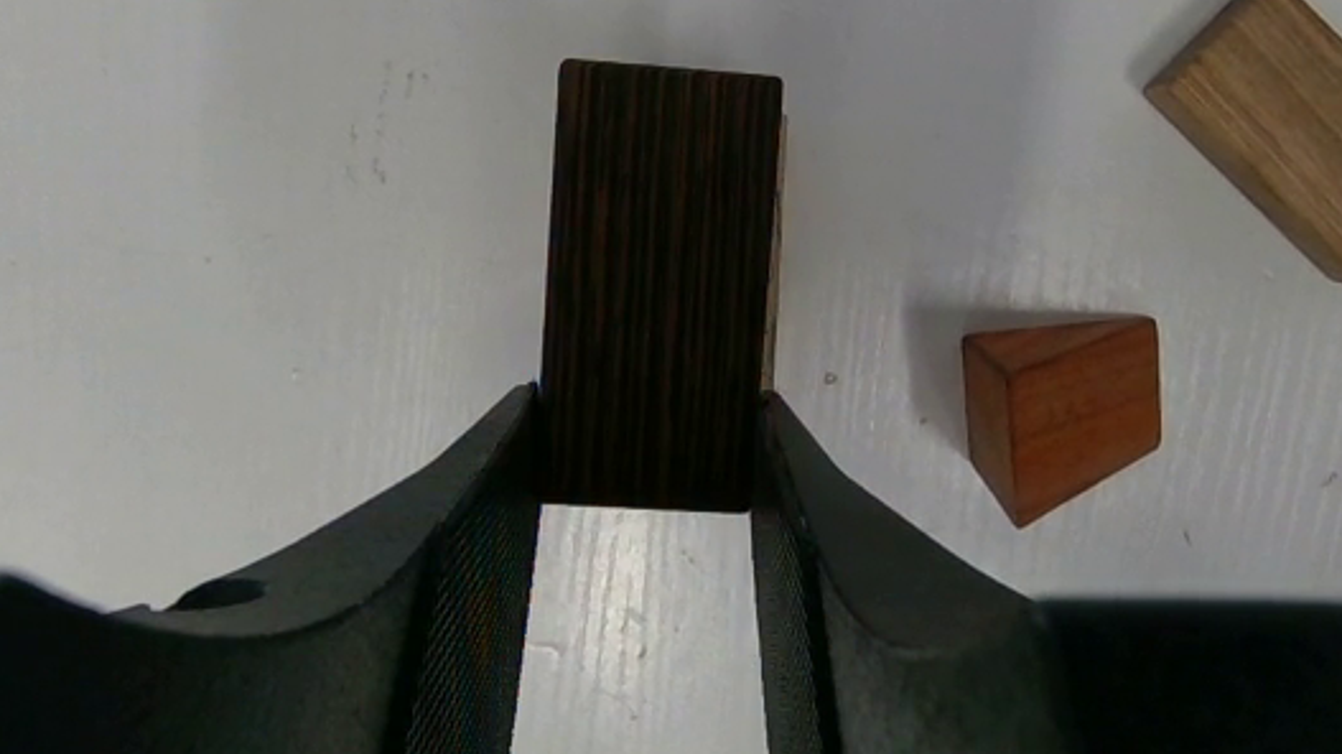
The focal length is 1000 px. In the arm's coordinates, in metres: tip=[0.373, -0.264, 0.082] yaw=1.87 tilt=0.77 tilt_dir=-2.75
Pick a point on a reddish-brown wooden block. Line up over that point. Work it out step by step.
Reddish-brown wooden block: at (1060, 396)
Where the gripper would land: (646, 412)
Offset right in the picture ≈ 0.073 m
Offset up in the picture ≈ -0.005 m
Picture right, in the arm's axes = (cos(yaw), sin(yaw)) = (cos(1.87), sin(1.87)) = (-0.295, 0.956)
Picture up, in the arm's axes = (-sin(yaw), cos(yaw)) = (-0.956, -0.295)
Move = offset right × picture right + offset up × picture up = 0.073 × (-0.295, 0.956) + (-0.005) × (-0.956, -0.295) = (-0.017, 0.071) m
Goal = tip + move = (0.373, -0.264) + (-0.017, 0.071) = (0.356, -0.193) m
Length of the move = √((-0.017)² + 0.071²) = 0.073 m
Lined up already (within 0.02 m)? 0.073 ≥ 0.02, so no
